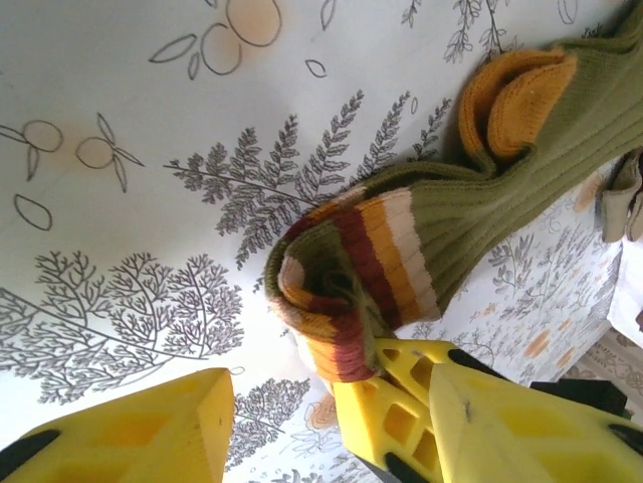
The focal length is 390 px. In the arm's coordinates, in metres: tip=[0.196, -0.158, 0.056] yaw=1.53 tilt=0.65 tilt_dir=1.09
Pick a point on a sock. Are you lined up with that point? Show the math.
Sock: at (376, 261)
Where the gripper would land, going straight down: (256, 285)
Error right in the picture ~ 0.043 m
Error up in the picture ~ -0.010 m (as if seen from straight overhead; perspective puts the point's pixel above the landing spot)
Picture right, in the arm's axes = (cos(yaw), sin(yaw)) = (cos(1.53), sin(1.53)) = (0.041, 0.999)
Picture up, in the arm's axes = (-sin(yaw), cos(yaw)) = (-0.999, 0.041)
Move = error right * picture right + error up * picture up = 0.043 * (0.041, 0.999) + (-0.010) * (-0.999, 0.041) = (0.012, 0.043) m
Goal = tip + move = (0.196, -0.158) + (0.012, 0.043) = (0.208, -0.115) m
Distance to move = sqrt(0.012**2 + 0.043**2) = 0.045 m
Lined up (within 0.02 m)? 0.045 >= 0.02, so no
